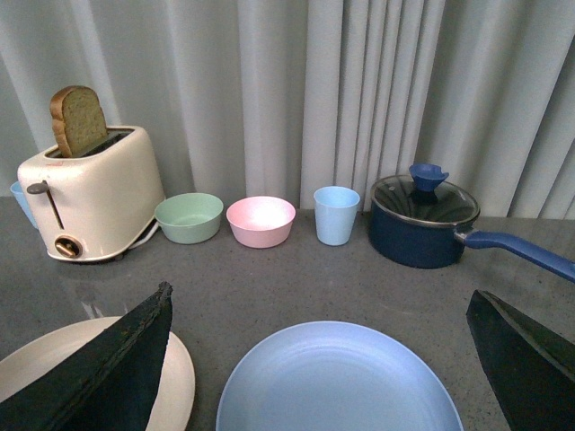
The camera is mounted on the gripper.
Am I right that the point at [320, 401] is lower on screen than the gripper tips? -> Yes.
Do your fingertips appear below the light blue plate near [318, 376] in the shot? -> No.
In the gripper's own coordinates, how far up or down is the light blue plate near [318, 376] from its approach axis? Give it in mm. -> 269 down
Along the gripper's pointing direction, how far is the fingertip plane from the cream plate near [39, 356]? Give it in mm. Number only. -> 182
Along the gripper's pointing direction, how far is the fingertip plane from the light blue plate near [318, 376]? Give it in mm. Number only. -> 172
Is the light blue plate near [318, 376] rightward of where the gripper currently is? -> Yes.
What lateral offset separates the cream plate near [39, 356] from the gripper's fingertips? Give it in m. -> 0.279 left
